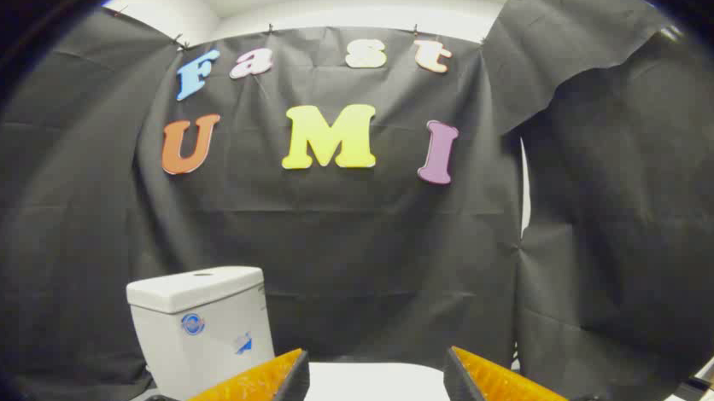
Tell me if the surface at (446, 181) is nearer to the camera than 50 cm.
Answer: no
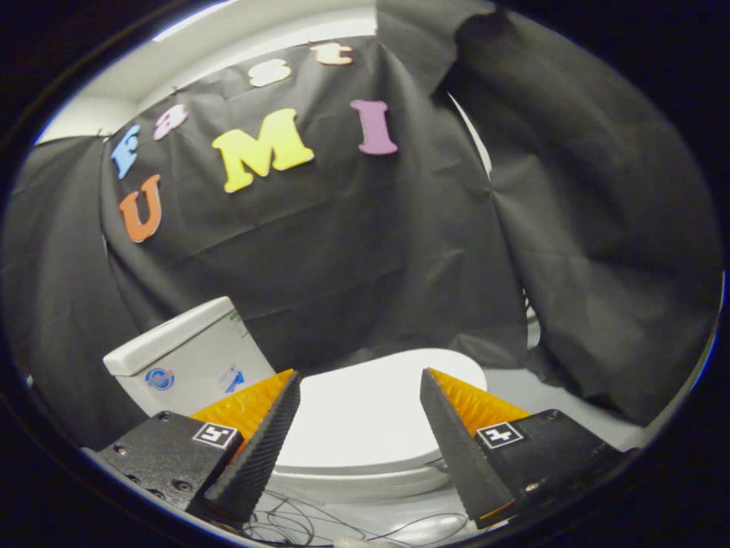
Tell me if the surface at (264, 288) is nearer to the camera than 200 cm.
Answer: yes
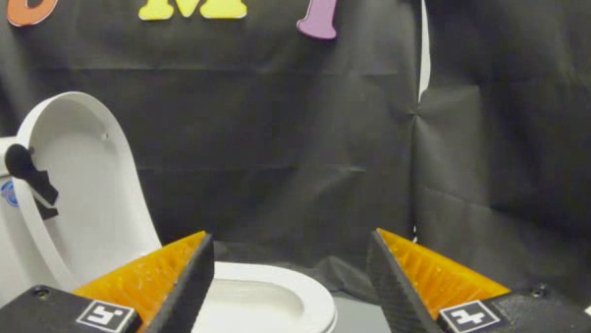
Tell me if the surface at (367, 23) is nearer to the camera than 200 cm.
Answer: yes
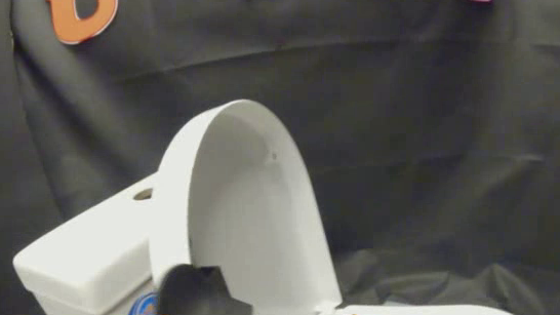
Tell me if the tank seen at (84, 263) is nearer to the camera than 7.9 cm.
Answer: no
